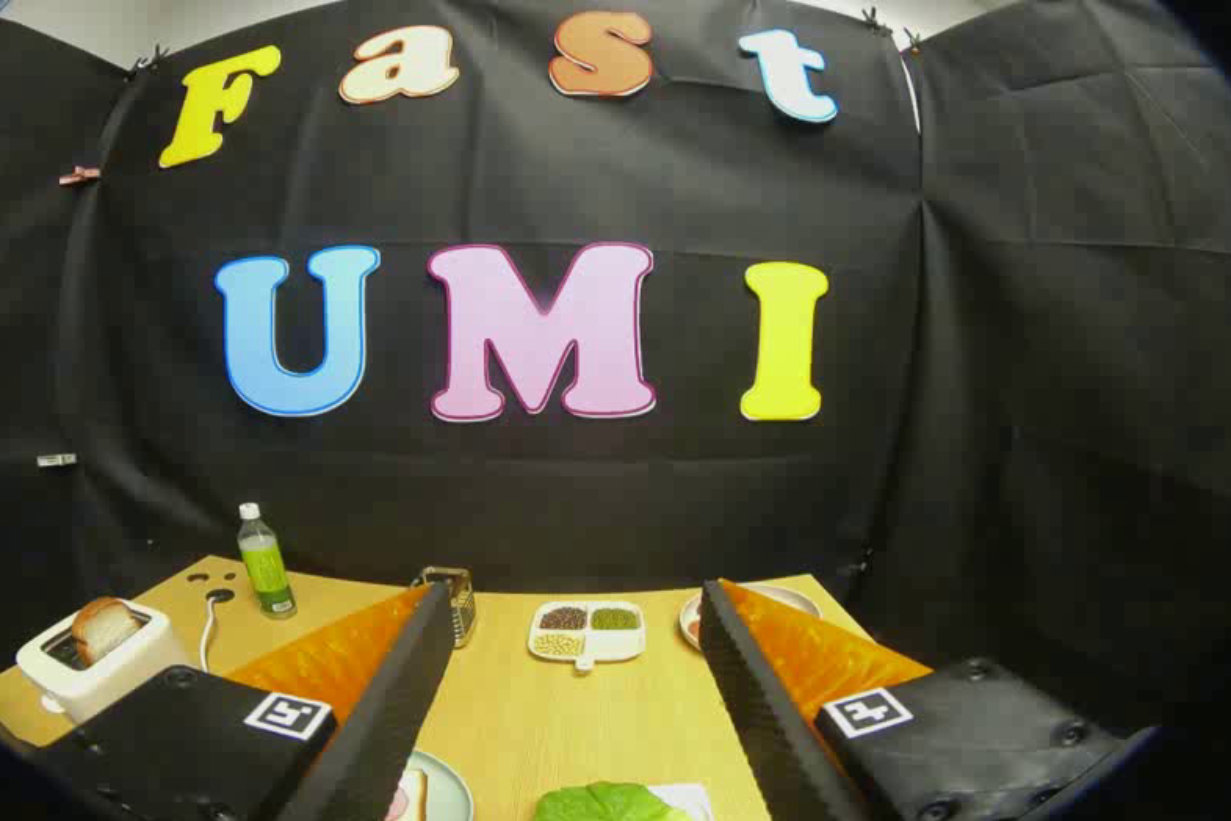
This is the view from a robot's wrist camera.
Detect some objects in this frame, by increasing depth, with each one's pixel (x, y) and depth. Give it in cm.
1. white divided plate: [605, 646]; 60.5 cm
2. green bottle: [259, 549]; 62.1 cm
3. yellow letter: [218, 91]; 74.6 cm
4. yellow letter: [411, 61]; 76.6 cm
5. blue letter: [248, 287]; 79.1 cm
6. blue letter: [783, 65]; 79.1 cm
7. pink letter: [595, 309]; 81.2 cm
8. yellow letter: [788, 293]; 83.5 cm

